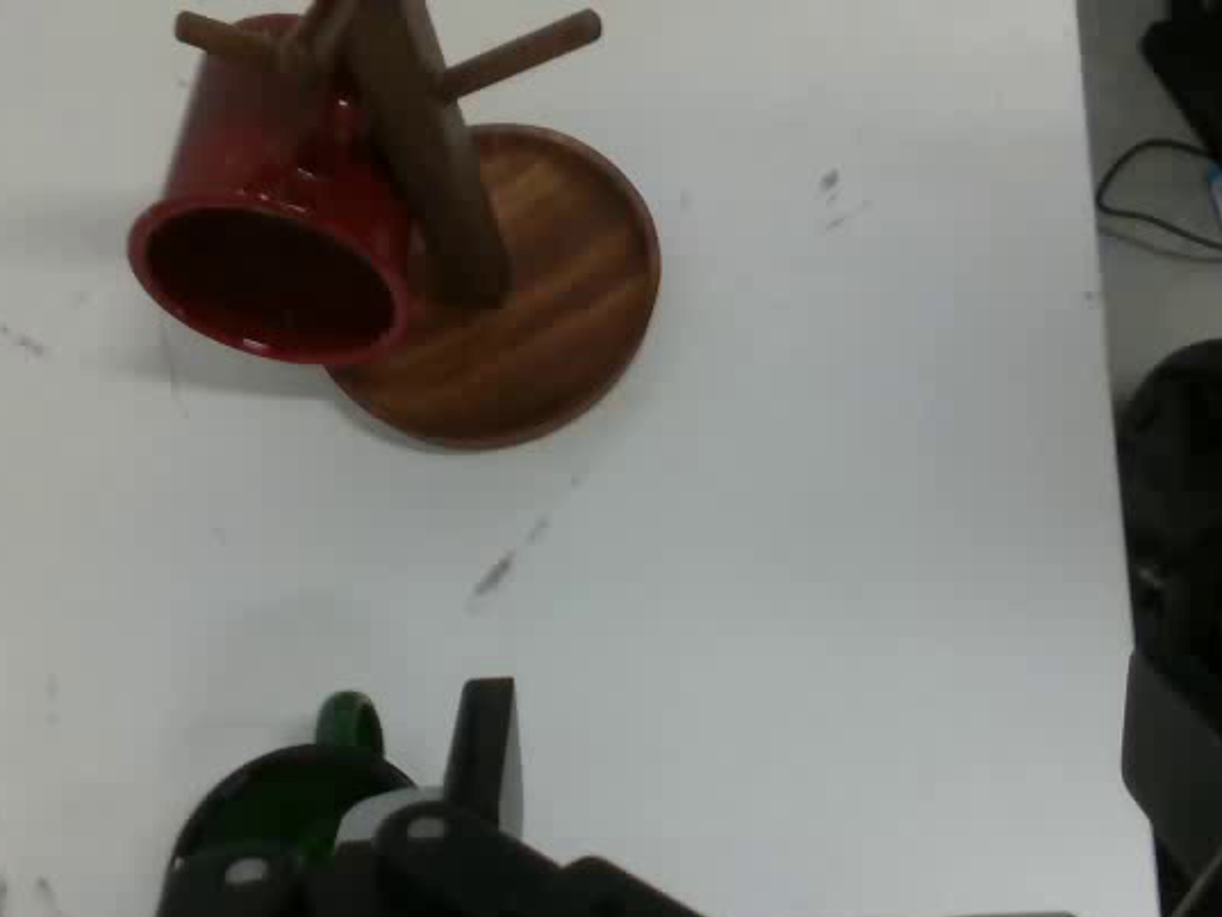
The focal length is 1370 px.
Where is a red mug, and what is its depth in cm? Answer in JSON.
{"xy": [274, 240], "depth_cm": 55.0}
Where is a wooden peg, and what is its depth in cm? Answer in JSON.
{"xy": [522, 55], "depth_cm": 41.3}
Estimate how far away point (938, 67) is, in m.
0.607
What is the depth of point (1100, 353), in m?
0.556
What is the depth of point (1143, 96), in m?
1.464
